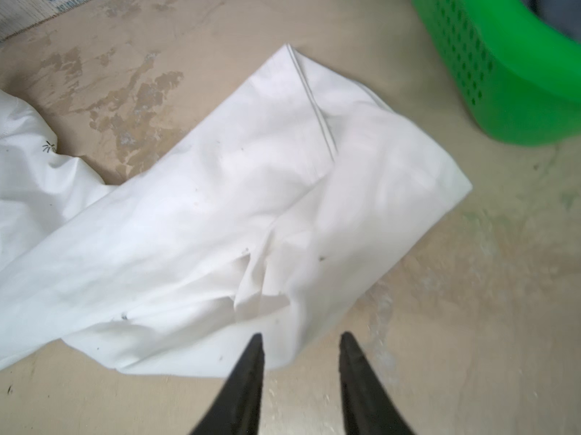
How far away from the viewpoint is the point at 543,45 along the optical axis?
8.1 centimetres

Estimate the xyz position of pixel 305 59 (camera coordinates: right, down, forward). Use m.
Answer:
(0.015, -0.135, 0.220)

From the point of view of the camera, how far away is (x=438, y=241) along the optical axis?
16.1 cm

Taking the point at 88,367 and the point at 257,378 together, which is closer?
the point at 257,378

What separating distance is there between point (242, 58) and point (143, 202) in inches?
6.51

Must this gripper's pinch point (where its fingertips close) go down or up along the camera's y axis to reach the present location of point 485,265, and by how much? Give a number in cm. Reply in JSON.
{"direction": "up", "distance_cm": 2.1}

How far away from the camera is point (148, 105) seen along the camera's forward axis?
27.8cm

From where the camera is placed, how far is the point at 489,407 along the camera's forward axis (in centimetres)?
13.4

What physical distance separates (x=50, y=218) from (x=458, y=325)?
372 mm

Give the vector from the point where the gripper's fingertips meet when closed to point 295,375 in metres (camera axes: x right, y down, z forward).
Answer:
(0.000, 0.052, 0.074)

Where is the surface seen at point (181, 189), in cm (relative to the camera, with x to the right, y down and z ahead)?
(-9.2, -2.3, 21.4)

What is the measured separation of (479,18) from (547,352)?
0.167m

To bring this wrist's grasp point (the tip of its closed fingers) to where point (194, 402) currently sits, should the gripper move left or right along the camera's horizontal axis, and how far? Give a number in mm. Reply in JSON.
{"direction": "left", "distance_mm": 74}

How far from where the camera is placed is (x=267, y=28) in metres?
0.255

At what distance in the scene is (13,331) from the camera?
20.5 centimetres

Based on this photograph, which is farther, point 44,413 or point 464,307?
point 44,413

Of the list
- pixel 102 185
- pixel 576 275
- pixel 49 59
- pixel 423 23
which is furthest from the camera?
pixel 49 59

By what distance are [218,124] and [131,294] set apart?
0.488ft

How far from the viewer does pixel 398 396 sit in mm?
148

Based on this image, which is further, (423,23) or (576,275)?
(423,23)

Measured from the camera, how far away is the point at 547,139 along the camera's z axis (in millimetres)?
139

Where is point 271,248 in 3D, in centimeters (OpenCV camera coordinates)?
(-1.3, 2.1, 17.7)

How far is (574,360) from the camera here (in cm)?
12.7

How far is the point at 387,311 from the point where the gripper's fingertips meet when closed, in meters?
0.091

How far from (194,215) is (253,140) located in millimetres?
78

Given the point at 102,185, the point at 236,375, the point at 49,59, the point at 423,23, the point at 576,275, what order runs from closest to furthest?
the point at 236,375 < the point at 576,275 < the point at 423,23 < the point at 102,185 < the point at 49,59

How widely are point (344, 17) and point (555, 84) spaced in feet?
0.674
